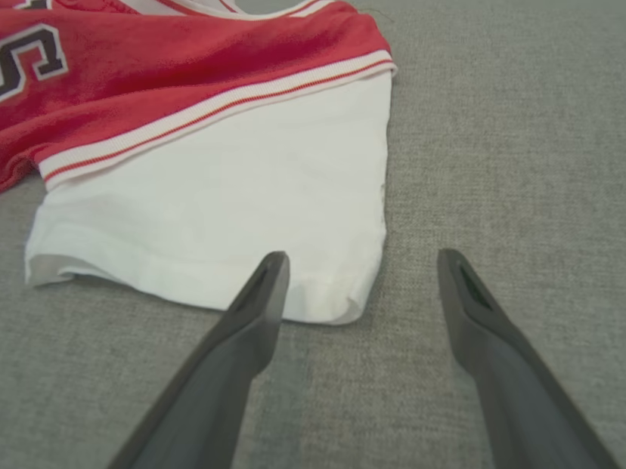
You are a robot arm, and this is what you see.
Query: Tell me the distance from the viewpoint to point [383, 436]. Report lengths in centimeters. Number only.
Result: 9.3
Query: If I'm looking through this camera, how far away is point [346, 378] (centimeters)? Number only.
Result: 10.2
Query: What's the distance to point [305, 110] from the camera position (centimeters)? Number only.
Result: 16.8
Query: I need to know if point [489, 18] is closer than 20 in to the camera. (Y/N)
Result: Y.
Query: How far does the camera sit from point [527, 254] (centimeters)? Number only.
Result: 11.1
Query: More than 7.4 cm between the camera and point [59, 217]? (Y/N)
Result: Y.
